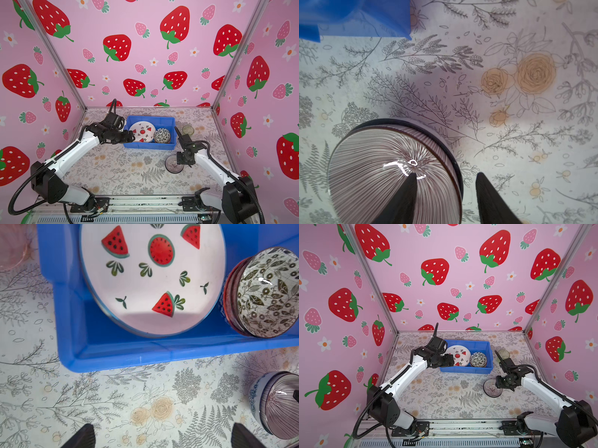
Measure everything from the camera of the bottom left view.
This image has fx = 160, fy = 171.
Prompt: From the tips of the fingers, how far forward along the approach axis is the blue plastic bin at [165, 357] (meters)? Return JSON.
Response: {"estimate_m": 0.091}

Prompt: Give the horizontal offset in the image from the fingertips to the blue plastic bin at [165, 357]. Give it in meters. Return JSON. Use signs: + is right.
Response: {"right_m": 0.003}

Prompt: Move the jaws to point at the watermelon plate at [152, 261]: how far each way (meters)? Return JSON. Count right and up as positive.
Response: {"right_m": -0.014, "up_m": 0.075}

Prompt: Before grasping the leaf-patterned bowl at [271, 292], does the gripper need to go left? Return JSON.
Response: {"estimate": false}

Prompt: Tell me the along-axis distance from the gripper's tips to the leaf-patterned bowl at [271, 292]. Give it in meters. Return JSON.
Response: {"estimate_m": 0.219}

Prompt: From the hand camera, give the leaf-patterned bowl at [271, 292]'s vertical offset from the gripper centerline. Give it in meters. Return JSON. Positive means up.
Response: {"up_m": 0.030}

